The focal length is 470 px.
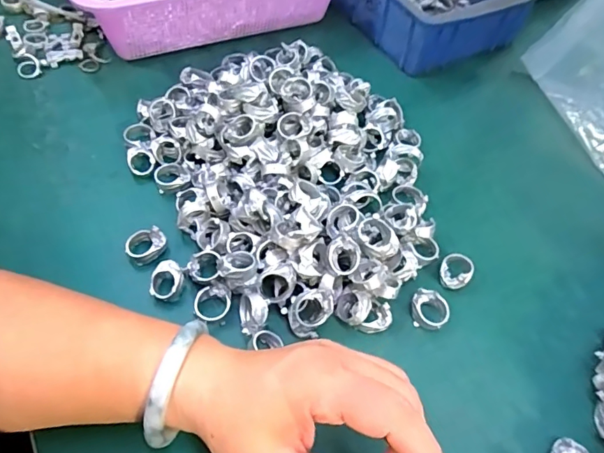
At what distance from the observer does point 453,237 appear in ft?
1.275

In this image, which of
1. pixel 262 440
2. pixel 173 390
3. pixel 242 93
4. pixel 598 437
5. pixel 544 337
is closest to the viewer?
pixel 262 440

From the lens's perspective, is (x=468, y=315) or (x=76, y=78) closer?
(x=468, y=315)

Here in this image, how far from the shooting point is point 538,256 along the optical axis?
388mm

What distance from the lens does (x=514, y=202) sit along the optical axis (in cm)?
42.6

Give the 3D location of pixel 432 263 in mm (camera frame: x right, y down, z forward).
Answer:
(102, 29, 370)

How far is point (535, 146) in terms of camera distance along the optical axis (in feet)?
1.599

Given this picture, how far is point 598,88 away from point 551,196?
0.167 meters

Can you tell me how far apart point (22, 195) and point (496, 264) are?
1.283 feet

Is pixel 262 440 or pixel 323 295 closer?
pixel 262 440

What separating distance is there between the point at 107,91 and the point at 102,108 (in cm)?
2.7

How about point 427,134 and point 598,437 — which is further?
point 427,134

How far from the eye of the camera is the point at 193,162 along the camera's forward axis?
0.402 meters

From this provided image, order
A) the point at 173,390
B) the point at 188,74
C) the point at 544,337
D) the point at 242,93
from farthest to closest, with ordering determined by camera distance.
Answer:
1. the point at 188,74
2. the point at 242,93
3. the point at 544,337
4. the point at 173,390

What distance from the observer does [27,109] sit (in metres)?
0.429

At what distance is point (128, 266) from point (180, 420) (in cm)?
15.3

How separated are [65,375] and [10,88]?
342 mm

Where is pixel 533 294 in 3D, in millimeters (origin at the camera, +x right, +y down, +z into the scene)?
(176, 52, 365)

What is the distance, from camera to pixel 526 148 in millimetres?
482

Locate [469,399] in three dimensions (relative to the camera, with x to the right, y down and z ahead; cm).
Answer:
(11.1, 11.6, 31.7)

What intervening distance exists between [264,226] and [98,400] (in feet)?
0.542

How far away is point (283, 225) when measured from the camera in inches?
13.24

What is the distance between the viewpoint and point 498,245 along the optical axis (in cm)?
39.1
